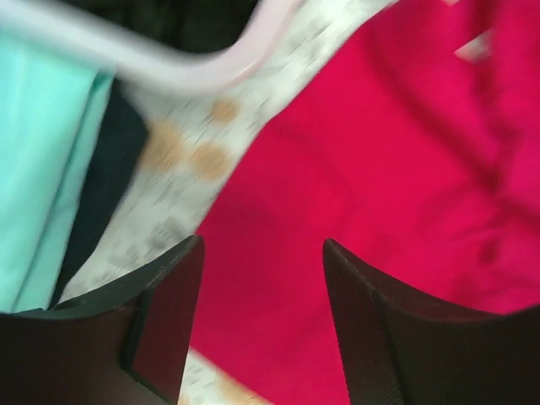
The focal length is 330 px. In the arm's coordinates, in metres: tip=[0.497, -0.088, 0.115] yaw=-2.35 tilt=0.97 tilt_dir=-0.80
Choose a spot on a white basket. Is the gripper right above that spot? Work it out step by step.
White basket: at (139, 59)
Spot straight below the gripper: (258, 241)
Offset right in the picture: about -0.052 m
Offset up in the picture: about 0.080 m
Picture right, in the arm's axes = (cos(yaw), sin(yaw)) = (cos(-2.35), sin(-2.35)) = (-0.703, -0.711)
Picture up, in the arm's axes = (-sin(yaw), cos(yaw)) = (0.711, -0.703)
Move = offset right * picture right + offset up * picture up = -0.052 * (-0.703, -0.711) + 0.080 * (0.711, -0.703) = (0.093, -0.019) m
New position = tip + move = (0.497, -0.088) + (0.093, -0.019) = (0.590, -0.107) m
Distance to move = sqrt(0.093^2 + (-0.019)^2) = 0.095 m
Lined up (within 0.02 m)? 0.095 >= 0.02, so no
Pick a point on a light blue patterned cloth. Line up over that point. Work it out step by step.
Light blue patterned cloth: at (53, 94)
Spot straight below the gripper: (258, 241)
Offset right in the picture: about -0.120 m
Offset up in the picture: about 0.086 m
Picture right, in the arm's axes = (cos(yaw), sin(yaw)) = (cos(-2.35), sin(-2.35)) = (-0.703, -0.711)
Picture up, in the arm's axes = (-sin(yaw), cos(yaw)) = (0.711, -0.703)
Move = offset right * picture right + offset up * picture up = -0.120 * (-0.703, -0.711) + 0.086 * (0.711, -0.703) = (0.146, 0.025) m
New position = tip + move = (0.497, -0.088) + (0.146, 0.025) = (0.643, -0.063) m
Distance to move = sqrt(0.146^2 + 0.025^2) = 0.148 m
Lined up already (within 0.02 m)? 0.148 >= 0.02, so no
